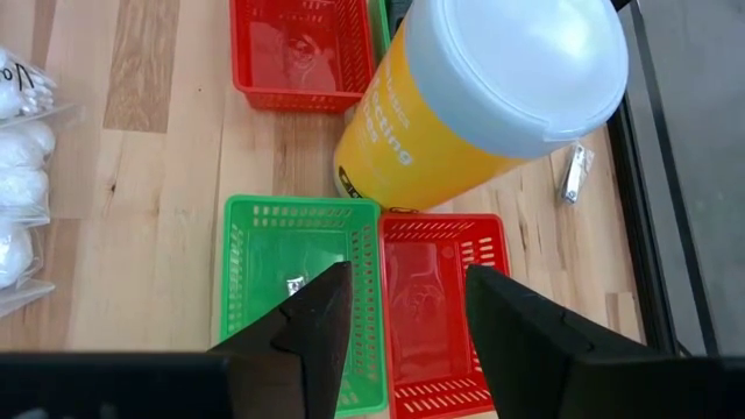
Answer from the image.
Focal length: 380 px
**Question:** The red basket at <442, 292>: offset from the fingertips, in the hand frame?
a: 55 millimeters left, 142 millimeters up, 210 millimeters forward
b: 55 millimeters left, 142 millimeters down, 210 millimeters forward
c: 55 millimeters right, 142 millimeters down, 210 millimeters forward
d: 55 millimeters right, 142 millimeters up, 210 millimeters forward
**Answer:** c

